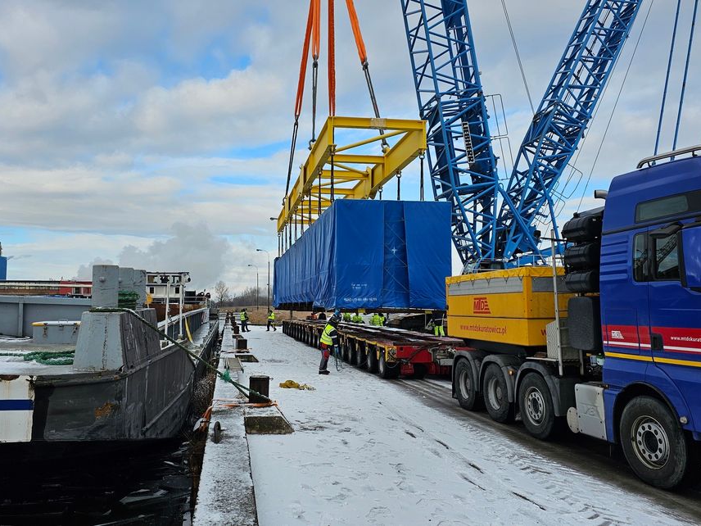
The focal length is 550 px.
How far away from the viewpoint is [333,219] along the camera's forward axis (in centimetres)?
1311

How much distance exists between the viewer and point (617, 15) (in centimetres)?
2698

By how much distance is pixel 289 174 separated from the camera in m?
23.9

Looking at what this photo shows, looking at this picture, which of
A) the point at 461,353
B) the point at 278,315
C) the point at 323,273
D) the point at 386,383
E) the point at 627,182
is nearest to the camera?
the point at 627,182

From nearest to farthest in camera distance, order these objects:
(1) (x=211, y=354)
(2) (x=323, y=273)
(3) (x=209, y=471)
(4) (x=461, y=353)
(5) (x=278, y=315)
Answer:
(3) (x=209, y=471) < (4) (x=461, y=353) < (2) (x=323, y=273) < (1) (x=211, y=354) < (5) (x=278, y=315)

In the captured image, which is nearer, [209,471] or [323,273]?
[209,471]

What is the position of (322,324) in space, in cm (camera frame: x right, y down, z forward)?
(-109, 236, 2102)

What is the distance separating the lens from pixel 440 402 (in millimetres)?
9745

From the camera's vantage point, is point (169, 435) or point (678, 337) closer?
point (678, 337)

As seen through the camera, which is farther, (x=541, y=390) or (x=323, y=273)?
(x=323, y=273)

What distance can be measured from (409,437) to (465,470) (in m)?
1.35

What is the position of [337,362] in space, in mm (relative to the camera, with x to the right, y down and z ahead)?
(-367, 2804, 15551)

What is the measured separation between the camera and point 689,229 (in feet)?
15.9

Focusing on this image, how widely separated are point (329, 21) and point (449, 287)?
9.79 metres

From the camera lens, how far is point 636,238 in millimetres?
5563

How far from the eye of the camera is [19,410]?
434cm

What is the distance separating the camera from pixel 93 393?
478cm

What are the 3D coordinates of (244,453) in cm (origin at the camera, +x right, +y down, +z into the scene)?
(-104, 186, 532)

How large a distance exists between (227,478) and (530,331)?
4.33 metres

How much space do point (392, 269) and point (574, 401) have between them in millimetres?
6919

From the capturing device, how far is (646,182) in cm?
557

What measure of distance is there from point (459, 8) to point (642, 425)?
25085 millimetres

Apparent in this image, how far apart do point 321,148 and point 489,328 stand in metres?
8.84
